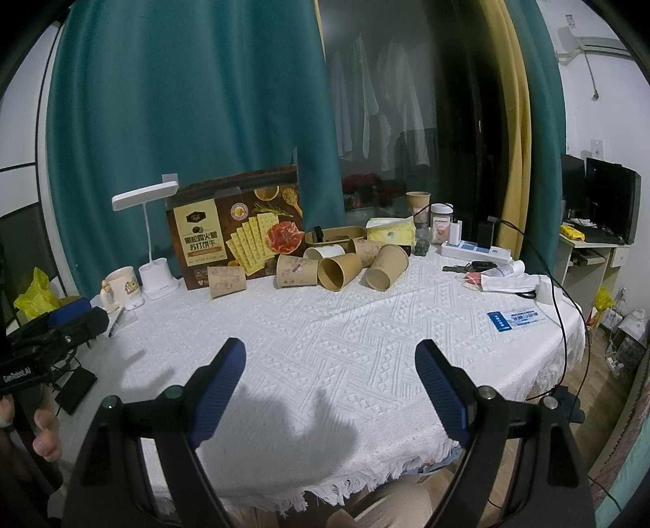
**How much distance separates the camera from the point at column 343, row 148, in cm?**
105.0

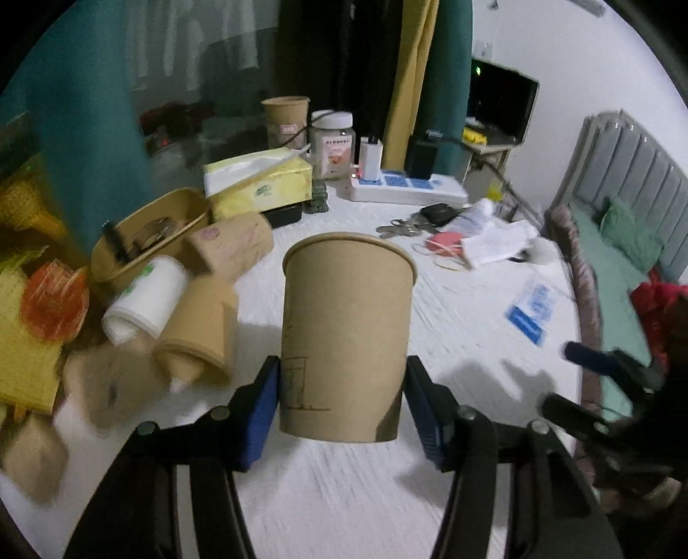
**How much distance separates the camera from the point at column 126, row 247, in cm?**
24.9

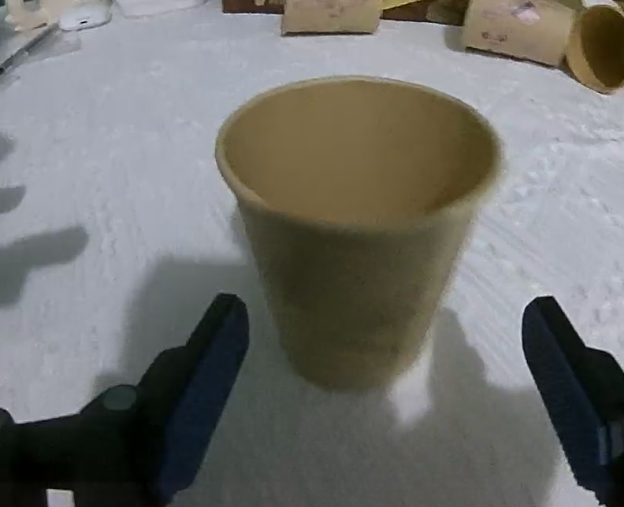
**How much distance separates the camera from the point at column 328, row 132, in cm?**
15.4

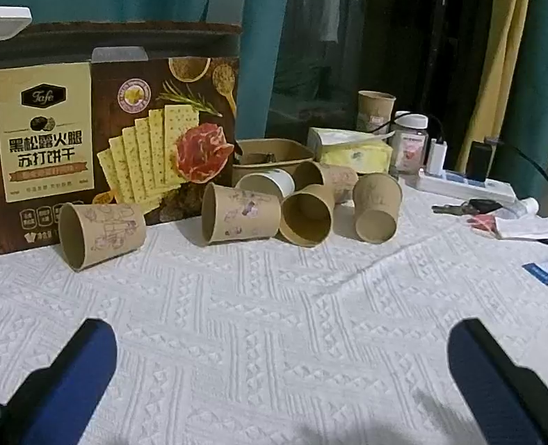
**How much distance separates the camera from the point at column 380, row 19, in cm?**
131.0

